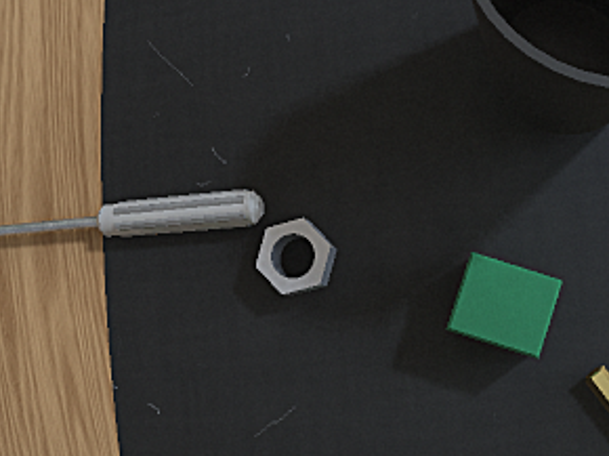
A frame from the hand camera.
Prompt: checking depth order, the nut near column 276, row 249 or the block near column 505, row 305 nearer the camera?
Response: The block is nearer the lens.

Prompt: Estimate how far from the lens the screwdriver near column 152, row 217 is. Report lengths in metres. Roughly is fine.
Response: Its depth is about 0.27 metres.

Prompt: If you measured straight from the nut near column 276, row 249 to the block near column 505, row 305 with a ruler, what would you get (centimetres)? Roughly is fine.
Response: Looks like 9 centimetres.

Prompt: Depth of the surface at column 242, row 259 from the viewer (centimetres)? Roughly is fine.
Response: 27 centimetres.

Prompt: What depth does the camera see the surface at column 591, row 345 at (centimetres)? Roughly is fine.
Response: That's 24 centimetres.

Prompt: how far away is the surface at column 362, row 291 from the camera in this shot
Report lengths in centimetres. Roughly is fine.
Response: 26 centimetres from the camera.

